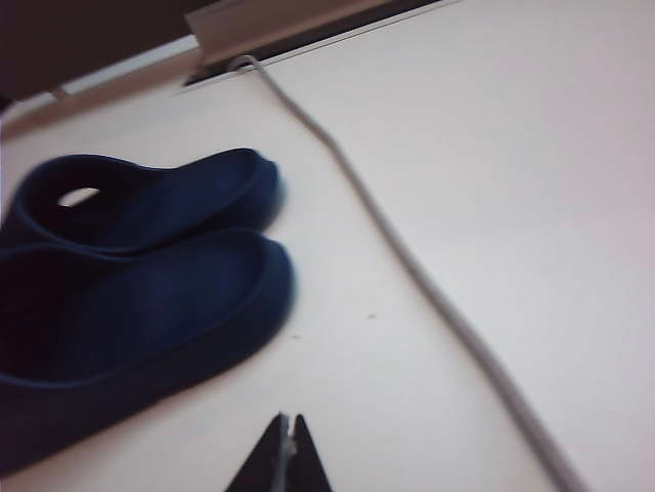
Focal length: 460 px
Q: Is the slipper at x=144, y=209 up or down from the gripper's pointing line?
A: Move the gripper down.
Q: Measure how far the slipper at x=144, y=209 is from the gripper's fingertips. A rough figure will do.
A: About 0.28 m from the slipper at x=144, y=209.
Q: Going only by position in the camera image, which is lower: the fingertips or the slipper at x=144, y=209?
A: The fingertips are lower in the camera image.
